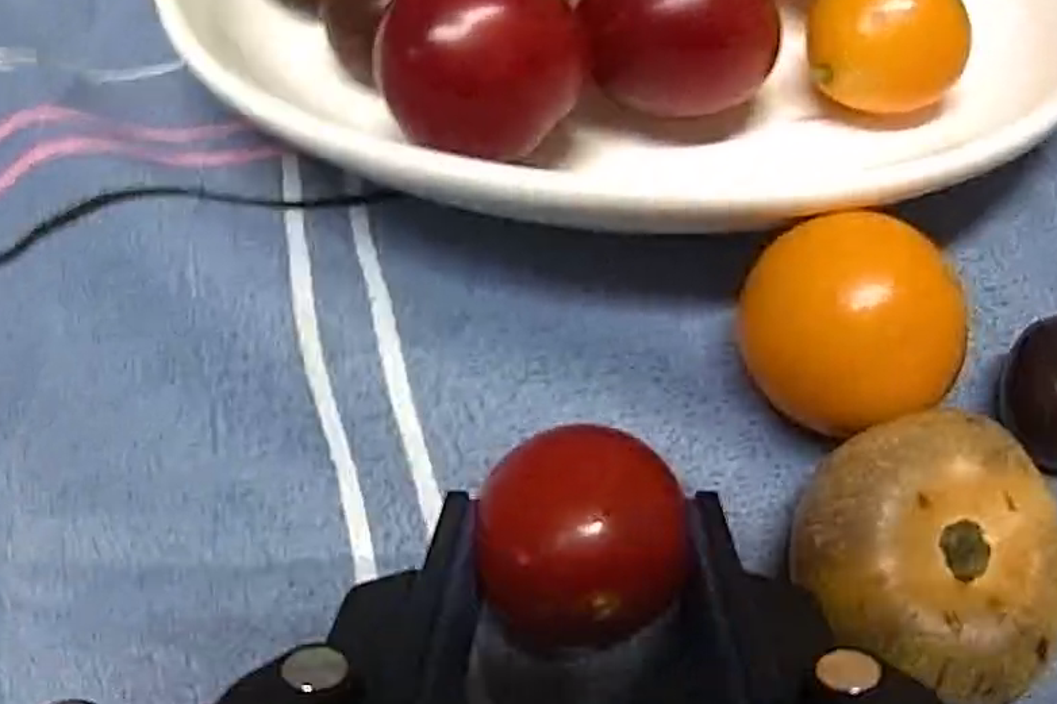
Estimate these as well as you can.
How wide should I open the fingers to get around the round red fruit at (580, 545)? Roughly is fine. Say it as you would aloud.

three centimetres

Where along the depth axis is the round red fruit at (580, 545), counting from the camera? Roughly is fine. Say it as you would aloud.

ten centimetres

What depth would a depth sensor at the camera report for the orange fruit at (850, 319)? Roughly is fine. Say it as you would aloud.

twelve centimetres

